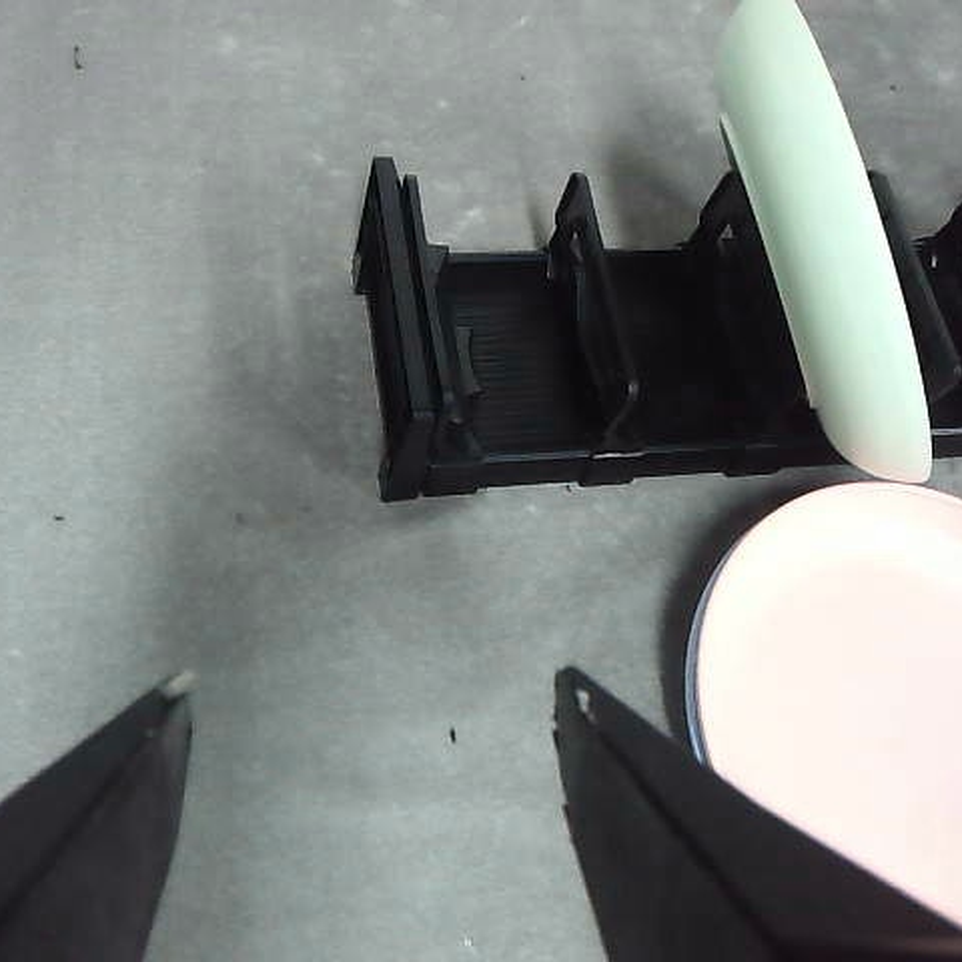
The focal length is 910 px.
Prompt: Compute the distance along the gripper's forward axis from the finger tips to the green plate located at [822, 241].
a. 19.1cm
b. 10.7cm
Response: a.

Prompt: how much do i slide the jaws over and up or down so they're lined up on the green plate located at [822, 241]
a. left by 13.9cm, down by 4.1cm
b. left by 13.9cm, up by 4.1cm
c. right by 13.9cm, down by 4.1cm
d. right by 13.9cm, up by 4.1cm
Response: d.

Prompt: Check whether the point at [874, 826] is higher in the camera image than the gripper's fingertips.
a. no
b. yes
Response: a.

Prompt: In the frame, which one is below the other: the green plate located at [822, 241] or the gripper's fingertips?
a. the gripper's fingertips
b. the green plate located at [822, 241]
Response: a.

